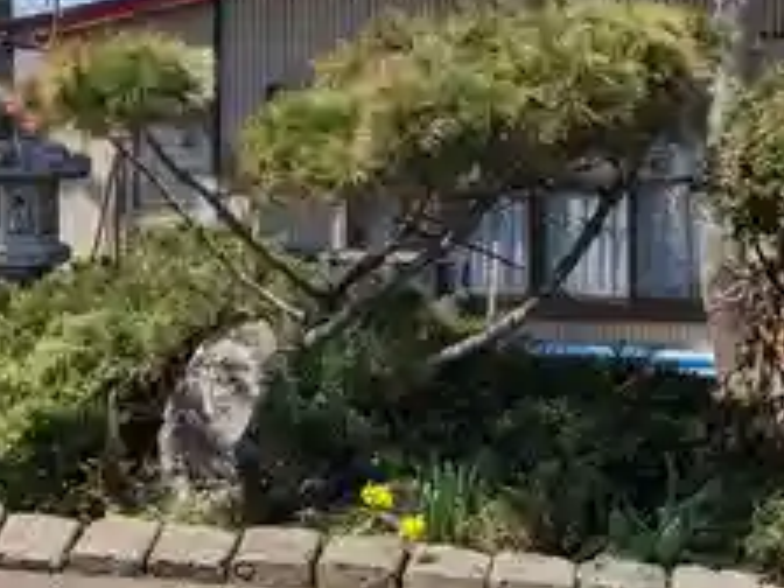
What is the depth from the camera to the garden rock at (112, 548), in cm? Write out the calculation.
Edges: (66, 566), (159, 523)
True size across the view ~ 37.4 cm
Apparent size = sqrt((159 - 66)**2 + (566 - 523)**2) = 102 px
Focal length ~ 1430 px
Distance from the camera = focal length * true size / apparent size = 1430 * 37.4 / 102 = 524.3 cm
